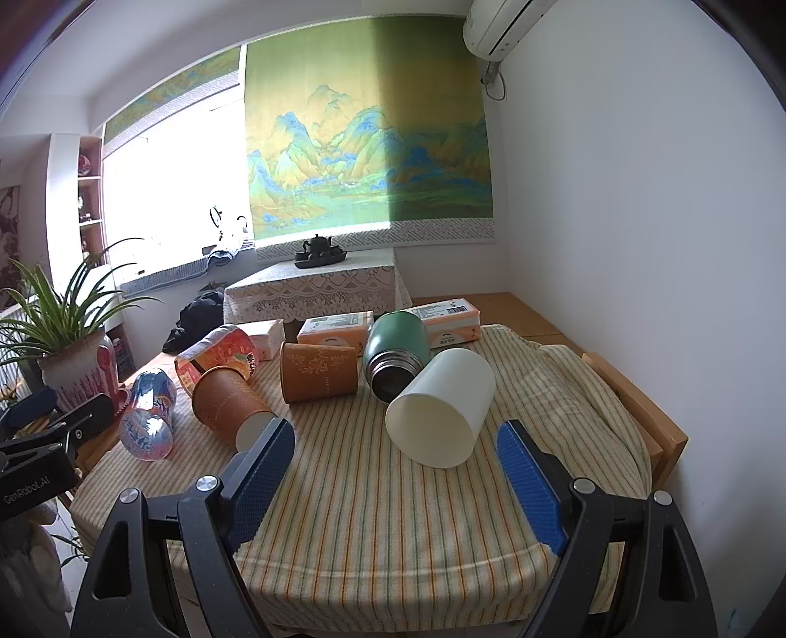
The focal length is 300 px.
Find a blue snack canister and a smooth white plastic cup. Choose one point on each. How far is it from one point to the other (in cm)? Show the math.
Blue snack canister: at (146, 426), depth ≈ 22.5 cm
Smooth white plastic cup: at (435, 419), depth ≈ 22.1 cm
Offset across the image ≈ 29.0 cm
Depth offset = 22.5 - 22.1 = 0.4 cm
Distance = √(offset across the image² + depth offset²) = √(29.0² + 0.4²) = 29.0 cm
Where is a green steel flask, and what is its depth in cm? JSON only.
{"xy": [397, 353], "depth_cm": 30.3}
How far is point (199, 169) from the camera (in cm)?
200.4
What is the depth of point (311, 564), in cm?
15.8
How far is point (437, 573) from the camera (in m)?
0.148
